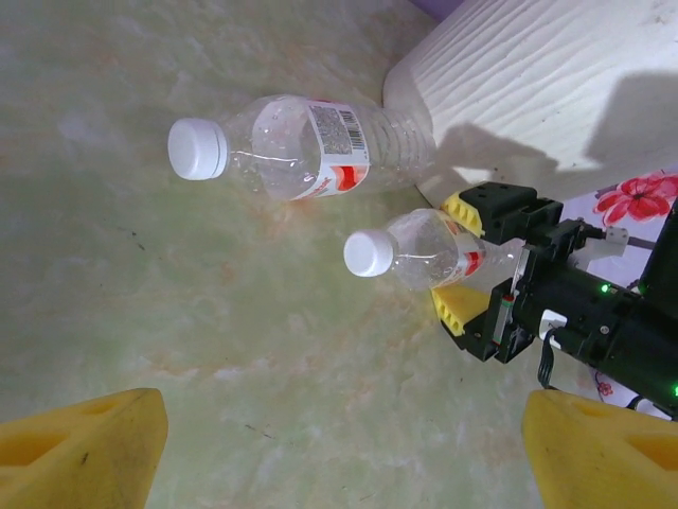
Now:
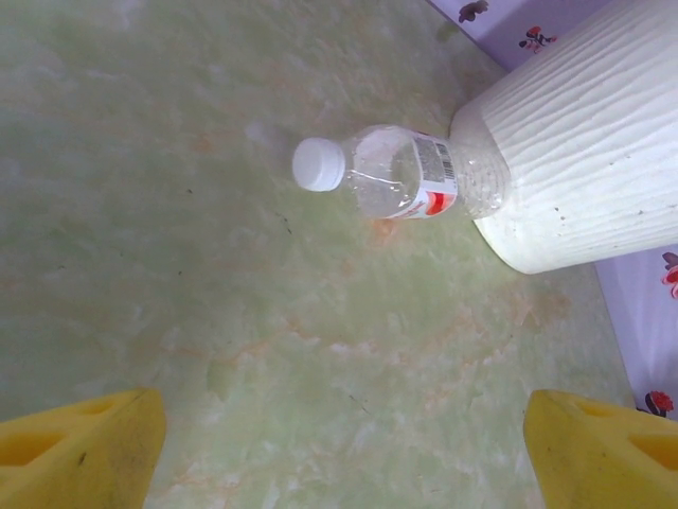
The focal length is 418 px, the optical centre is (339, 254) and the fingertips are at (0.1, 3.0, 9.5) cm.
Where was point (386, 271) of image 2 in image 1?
[281, 267]
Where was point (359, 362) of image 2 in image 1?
[255, 382]
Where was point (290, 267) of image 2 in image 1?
[147, 292]
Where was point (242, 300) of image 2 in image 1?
[78, 351]
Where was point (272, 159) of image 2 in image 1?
[106, 160]
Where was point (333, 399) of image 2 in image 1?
[223, 436]
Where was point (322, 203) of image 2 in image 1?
[186, 202]
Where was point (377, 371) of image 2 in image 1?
[280, 387]
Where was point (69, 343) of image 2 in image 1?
out of view
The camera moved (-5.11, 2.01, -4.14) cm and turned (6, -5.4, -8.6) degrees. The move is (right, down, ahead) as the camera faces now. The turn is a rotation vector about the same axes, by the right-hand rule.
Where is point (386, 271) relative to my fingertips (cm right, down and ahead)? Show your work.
Match in image 1: (281, 267)
Lens distortion: small
Corrected for the turn = (281, 267) rotated by (-6, 5.4, 8.6) degrees = (316, 305)
Disparity in x = 316 - 386 = -70 px
Pixels from centre = 316 - 339 = -23 px
Depth = (focal length · move right - pixels from centre · move ahead) / disparity = (418 · (-5.11) - (-23) · (-4.14)) / (-70) = (-2135.98 - 95.22) / (-70) = -2231.2 / (-70) = 31.9 cm
Right of the camera = (x - centre x) · depth / focal length = (386 - 339) · 31.9 / 418 = 3.6 cm
Down from the camera = (y - centre y) · depth / focal length = (271 - 254) · 31.9 / 418 = 1.3 cm
From the fingertips = (right, down, depth) - fingertips = (3.6, 1.3, 31.9) - (0.1, 3.0, 9.5) = (3.5, -1.7, 22.4) cm
Between the fingers? no
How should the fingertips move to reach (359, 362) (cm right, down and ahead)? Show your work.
Match in image 1: (255, 382)
Lens distortion: small
Corrected for the turn = (255, 382) rotated by (-6, 5.4, 8.6) degrees = (271, 417)
Disparity in x = 271 - 359 = -88 px
Pixels from centre = 271 - 339 = -68 px
Depth = (focal length · move right - pixels from centre · move ahead) / disparity = (418 · (-5.11) - (-68) · (-4.14)) / (-88) = (-2135.98 - 281.52) / (-88) = -2417.5 / (-88) = 27.5 cm
Right of the camera = (x - centre x) · depth / focal length = (359 - 339) · 27.5 / 418 = 1.3 cm
Down from the camera = (y - centre y) · depth / focal length = (362 - 254) · 27.5 / 418 = 7.1 cm
From the fingertips = (right, down, depth) - fingertips = (1.3, 7.1, 27.5) - (0.1, 3.0, 9.5) = (1.2, 4.1, 18.0) cm
Between the fingers? no
